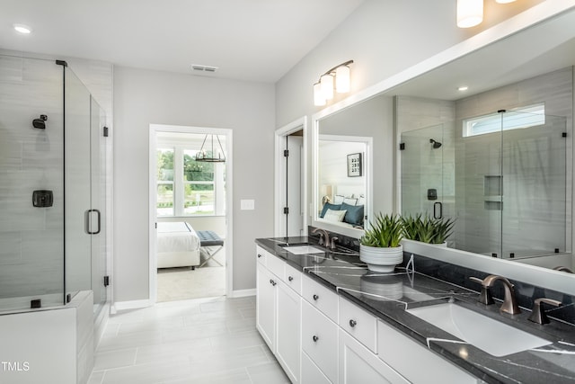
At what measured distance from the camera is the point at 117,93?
12.5 ft

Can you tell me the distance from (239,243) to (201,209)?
402 centimetres

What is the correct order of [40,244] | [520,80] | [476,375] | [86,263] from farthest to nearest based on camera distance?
[86,263] > [40,244] > [520,80] > [476,375]

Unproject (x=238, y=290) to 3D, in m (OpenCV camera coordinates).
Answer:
(-0.63, 1.26, 4.31)

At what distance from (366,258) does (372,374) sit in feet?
2.38

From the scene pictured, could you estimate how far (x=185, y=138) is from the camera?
7.77 meters

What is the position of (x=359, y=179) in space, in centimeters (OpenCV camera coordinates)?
(55, -10, 258)

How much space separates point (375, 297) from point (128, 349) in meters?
2.41

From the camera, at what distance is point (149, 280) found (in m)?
3.92

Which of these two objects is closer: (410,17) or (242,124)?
(410,17)

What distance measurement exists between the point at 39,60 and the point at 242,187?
7.84 feet

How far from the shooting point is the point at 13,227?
271 cm

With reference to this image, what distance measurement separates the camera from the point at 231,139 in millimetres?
4301

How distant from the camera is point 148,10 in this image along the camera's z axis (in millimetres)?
2641

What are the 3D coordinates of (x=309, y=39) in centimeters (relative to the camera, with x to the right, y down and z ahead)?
(20, -142, 313)

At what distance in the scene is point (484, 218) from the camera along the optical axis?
1571 millimetres

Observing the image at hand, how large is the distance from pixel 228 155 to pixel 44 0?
7.52 ft

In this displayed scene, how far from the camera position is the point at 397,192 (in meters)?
2.18

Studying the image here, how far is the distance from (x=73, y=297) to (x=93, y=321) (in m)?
0.52

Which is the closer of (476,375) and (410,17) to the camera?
(476,375)

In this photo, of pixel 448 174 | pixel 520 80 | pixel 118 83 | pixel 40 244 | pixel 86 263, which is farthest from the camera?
pixel 118 83

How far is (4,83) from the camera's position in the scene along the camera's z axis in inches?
109
